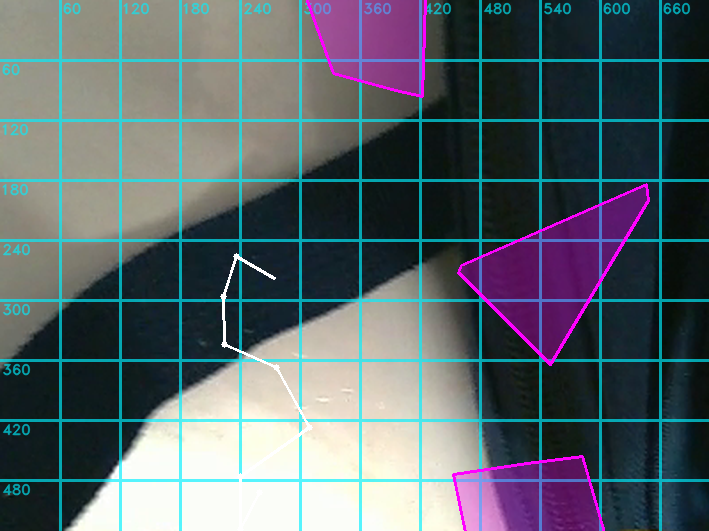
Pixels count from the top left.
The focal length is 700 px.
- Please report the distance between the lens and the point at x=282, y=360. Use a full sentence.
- As far as I can tell, the point at x=282, y=360 is 123 millimetres from the camera.
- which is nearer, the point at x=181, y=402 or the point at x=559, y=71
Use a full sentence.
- Comparing the point at x=181, y=402 with the point at x=559, y=71, the nearer to the camera is the point at x=559, y=71.
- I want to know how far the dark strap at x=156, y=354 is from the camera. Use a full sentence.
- In camera coordinates, the dark strap at x=156, y=354 has a depth of 112 millimetres.
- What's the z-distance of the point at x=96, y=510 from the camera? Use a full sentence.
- The z-distance from the camera to the point at x=96, y=510 is 119 millimetres.
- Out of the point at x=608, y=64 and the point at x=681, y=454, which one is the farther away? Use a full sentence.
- For the point at x=608, y=64 versus the point at x=681, y=454, the deeper object is the point at x=681, y=454.
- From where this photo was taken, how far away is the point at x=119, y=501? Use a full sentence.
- The range from the camera to the point at x=119, y=501 is 120 millimetres.
